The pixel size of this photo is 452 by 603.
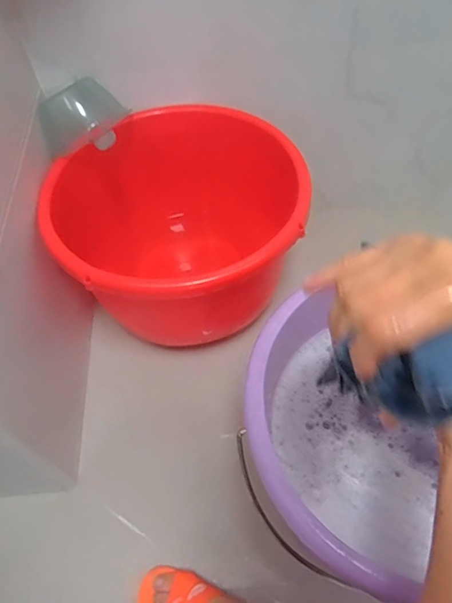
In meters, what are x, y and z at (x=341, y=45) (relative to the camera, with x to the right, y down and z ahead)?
(0.217, -0.479, 0.830)

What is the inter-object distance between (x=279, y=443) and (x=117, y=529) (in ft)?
1.25

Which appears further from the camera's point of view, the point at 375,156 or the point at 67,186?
the point at 375,156

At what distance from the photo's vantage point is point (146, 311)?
0.81m

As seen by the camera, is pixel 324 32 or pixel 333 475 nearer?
pixel 333 475

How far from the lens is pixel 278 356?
0.61 meters

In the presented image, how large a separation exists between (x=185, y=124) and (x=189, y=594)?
79.7 centimetres

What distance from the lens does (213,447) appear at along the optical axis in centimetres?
80.8

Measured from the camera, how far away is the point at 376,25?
81.5cm

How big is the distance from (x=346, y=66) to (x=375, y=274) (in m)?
0.79

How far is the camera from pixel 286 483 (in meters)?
0.43

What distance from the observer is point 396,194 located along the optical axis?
1082 mm

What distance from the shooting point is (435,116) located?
96.1 cm

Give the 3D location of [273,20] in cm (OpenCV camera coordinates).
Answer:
(8.7, -51.1, 80.8)

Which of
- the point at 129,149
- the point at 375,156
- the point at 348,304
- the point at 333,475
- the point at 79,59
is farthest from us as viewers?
the point at 375,156

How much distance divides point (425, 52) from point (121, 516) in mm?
1033

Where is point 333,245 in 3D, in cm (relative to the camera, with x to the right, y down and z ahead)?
(29.2, -15.1, 120.1)

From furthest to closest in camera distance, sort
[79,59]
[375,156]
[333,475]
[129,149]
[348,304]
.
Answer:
[375,156], [129,149], [79,59], [333,475], [348,304]

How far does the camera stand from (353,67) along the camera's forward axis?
0.87 meters

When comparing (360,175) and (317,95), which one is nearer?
(317,95)

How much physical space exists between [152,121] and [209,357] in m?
0.47

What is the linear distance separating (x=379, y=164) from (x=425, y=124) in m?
0.12

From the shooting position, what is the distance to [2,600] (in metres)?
0.70
